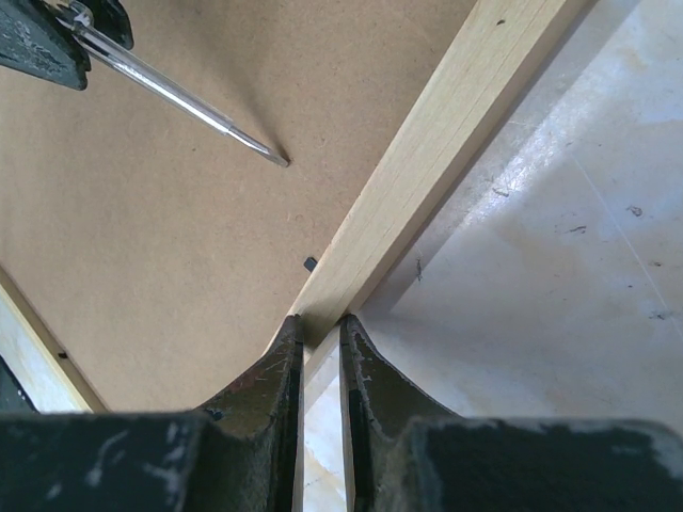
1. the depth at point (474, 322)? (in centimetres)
about 12.9 centimetres
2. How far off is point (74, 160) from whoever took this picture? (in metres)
about 0.217 metres
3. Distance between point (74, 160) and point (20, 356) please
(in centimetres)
about 24.3 centimetres
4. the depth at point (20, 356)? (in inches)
about 14.7 inches
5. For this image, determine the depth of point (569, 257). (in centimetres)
about 11.0 centimetres
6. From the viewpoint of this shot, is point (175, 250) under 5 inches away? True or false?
false
